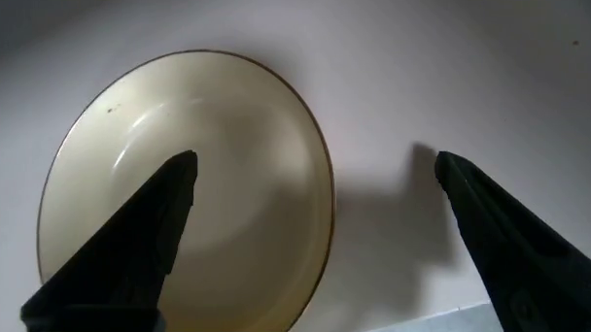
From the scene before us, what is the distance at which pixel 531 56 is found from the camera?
0.507 feet

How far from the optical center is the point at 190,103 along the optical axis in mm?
182

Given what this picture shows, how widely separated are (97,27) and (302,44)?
17.5 centimetres

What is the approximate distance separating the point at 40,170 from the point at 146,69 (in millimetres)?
129

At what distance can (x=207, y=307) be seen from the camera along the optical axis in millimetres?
163

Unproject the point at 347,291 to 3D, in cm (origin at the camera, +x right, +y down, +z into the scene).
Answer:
(2.5, 6.0, 15.3)

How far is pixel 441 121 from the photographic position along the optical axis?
0.158m

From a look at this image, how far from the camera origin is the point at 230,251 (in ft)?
0.563

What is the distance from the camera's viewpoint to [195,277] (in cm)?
17.1

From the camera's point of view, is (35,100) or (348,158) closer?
(348,158)

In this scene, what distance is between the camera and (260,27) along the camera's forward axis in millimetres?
205

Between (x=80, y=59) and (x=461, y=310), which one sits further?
(x=80, y=59)

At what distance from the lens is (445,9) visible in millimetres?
173

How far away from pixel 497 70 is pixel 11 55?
36.3 cm

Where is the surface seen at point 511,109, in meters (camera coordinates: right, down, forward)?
(0.102, -0.027, 0.151)

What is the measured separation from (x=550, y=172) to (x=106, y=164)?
0.221 m

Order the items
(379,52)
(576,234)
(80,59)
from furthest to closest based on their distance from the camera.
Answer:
(80,59) → (379,52) → (576,234)

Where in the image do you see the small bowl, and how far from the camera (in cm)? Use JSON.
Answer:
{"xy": [209, 178], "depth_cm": 17.9}
